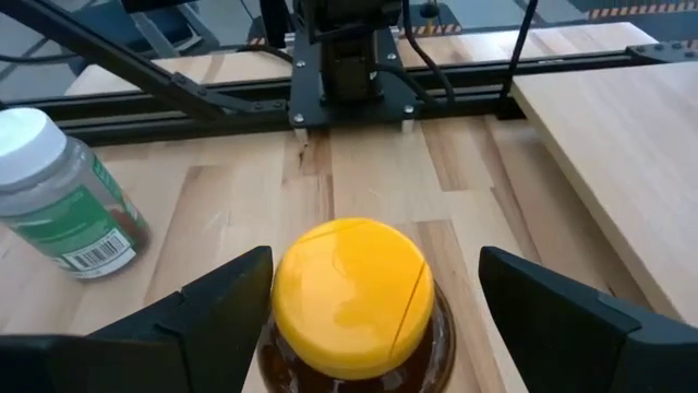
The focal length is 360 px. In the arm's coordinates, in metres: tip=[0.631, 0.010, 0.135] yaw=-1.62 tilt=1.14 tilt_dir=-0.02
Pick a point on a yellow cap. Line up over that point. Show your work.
Yellow cap: at (351, 294)
Going straight down, the gripper lands at: (380, 258)
Error right in the image ~ -0.008 m
Error up in the image ~ -0.015 m
Image right, in the arm's axes = (cos(yaw), sin(yaw)) = (cos(-1.62), sin(-1.62)) = (-0.049, -0.999)
Image up, in the arm's axes = (-sin(yaw), cos(yaw)) = (0.999, -0.049)
Move = error right * image right + error up * image up = -0.008 * (-0.049, -0.999) + (-0.015) * (0.999, -0.049) = (-0.015, 0.009) m
New position = tip + move = (0.631, 0.010) + (-0.015, 0.009) = (0.616, 0.019) m
Distance to move = sqrt((-0.015)**2 + 0.009**2) = 0.017 m
Lined up before moving (within 0.02 m)? 0.017 < 0.02, so yes
